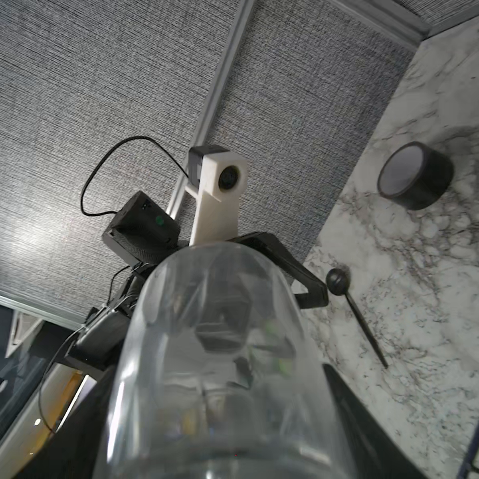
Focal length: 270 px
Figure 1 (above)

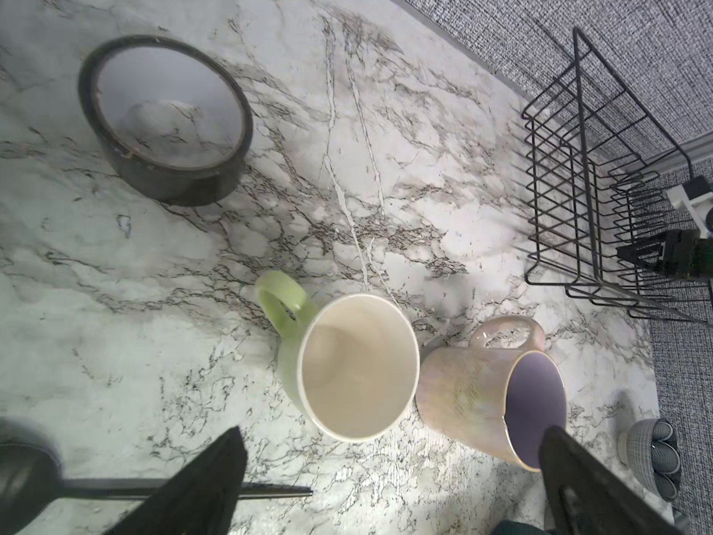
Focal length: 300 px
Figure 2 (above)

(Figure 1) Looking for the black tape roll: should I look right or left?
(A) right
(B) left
(A) right
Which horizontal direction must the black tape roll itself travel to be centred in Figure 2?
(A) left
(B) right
(B) right
